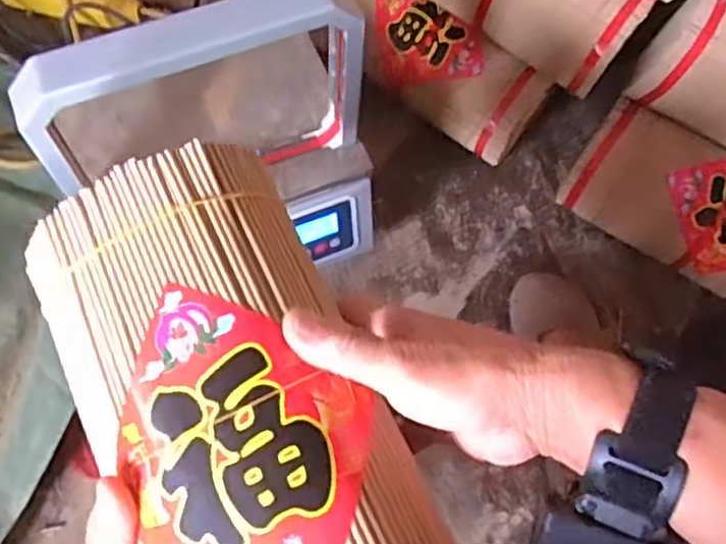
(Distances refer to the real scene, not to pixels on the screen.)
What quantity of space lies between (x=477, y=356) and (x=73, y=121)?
0.498m

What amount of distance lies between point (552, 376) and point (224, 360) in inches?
5.58

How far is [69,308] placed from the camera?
13.79 inches

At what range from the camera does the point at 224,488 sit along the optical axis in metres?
0.302

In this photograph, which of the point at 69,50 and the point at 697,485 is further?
the point at 69,50

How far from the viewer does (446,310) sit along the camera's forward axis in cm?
80.0

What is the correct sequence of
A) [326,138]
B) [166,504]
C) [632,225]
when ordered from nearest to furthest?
[166,504], [326,138], [632,225]

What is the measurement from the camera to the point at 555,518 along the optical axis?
0.328m

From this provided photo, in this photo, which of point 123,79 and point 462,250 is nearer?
point 123,79

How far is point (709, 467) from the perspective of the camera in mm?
279

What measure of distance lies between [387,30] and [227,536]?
2.093 ft

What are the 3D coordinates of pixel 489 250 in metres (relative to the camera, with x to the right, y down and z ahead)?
(0.147, -0.027, 0.832)

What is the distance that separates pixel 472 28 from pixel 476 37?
0.011 m

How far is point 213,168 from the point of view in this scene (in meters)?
0.352

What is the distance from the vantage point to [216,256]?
1.087ft

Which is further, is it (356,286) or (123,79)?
(356,286)

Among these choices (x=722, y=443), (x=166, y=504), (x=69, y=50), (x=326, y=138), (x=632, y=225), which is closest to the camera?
(x=722, y=443)

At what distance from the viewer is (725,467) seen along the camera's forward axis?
10.87 inches

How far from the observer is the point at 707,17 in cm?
65.8

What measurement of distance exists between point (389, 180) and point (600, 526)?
22.53 inches

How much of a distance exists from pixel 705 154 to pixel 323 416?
605 millimetres

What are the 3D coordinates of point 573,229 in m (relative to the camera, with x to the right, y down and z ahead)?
(0.249, -0.051, 0.840)

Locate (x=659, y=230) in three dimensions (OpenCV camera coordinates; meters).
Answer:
(0.324, -0.046, 0.778)
